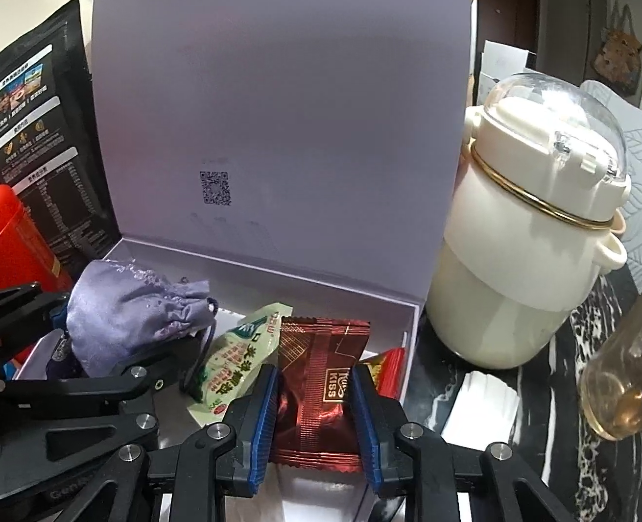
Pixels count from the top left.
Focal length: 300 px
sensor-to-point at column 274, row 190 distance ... 5 in.
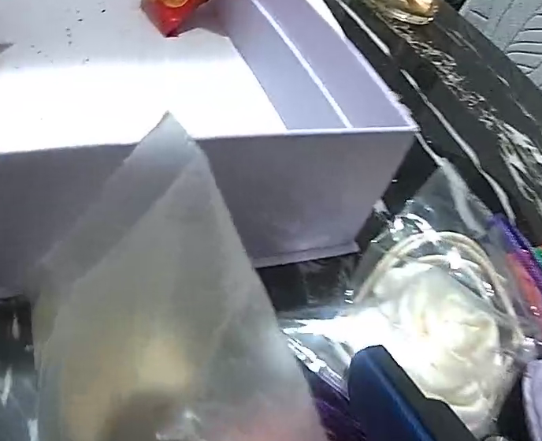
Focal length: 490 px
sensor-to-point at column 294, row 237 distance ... 6 in.
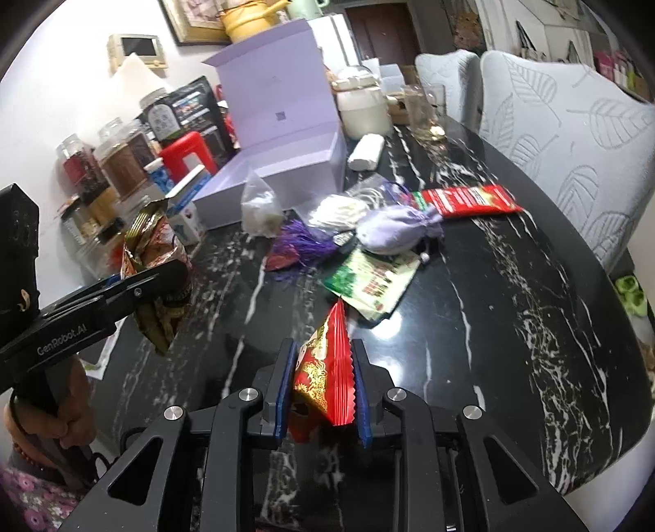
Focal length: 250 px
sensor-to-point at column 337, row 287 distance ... 8 in.
